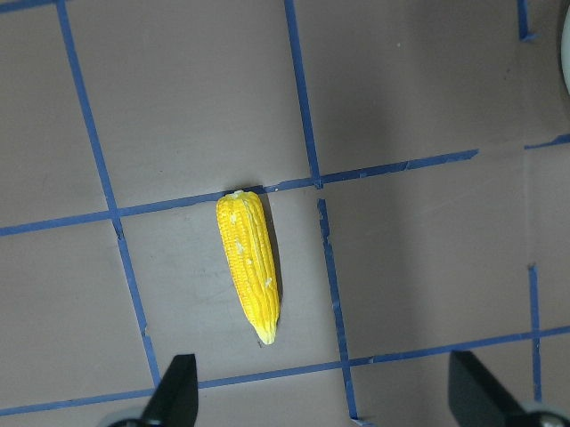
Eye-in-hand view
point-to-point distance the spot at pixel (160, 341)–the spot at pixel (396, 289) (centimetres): 30
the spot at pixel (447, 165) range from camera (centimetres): 47
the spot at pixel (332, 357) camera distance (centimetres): 52
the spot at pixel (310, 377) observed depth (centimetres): 53
